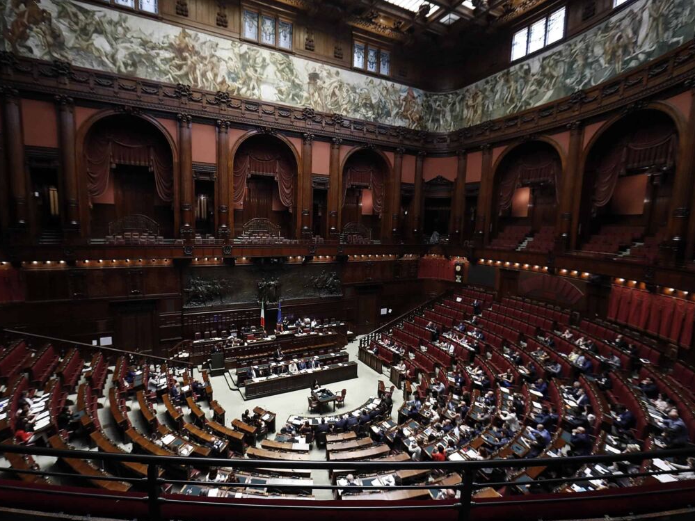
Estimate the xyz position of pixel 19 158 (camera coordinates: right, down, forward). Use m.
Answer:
(-12.36, -3.84, 12.38)

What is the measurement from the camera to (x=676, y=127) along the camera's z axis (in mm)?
13139

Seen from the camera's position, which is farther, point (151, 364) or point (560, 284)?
point (560, 284)

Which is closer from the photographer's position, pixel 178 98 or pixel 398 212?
pixel 178 98

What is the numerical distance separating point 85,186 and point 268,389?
11324 mm

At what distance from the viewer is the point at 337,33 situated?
19.2 metres

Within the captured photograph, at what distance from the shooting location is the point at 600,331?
1384 cm

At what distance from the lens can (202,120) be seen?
15.8 metres

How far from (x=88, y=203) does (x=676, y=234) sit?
71.0 feet

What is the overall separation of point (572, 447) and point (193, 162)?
651 inches

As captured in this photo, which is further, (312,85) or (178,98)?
(312,85)

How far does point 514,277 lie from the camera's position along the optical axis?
720 inches

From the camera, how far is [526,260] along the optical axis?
57.4 ft

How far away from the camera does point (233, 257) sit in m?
15.9

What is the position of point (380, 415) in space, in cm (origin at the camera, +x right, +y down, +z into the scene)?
(94, 456, 1042)

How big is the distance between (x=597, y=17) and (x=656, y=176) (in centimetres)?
691

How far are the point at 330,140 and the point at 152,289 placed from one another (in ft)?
38.3

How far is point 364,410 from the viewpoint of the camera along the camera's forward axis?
1065 cm

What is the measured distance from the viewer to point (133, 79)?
46.6 feet

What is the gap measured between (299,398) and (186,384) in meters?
3.90

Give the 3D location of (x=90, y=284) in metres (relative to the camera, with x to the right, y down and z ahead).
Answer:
(-10.40, 0.95, 13.42)
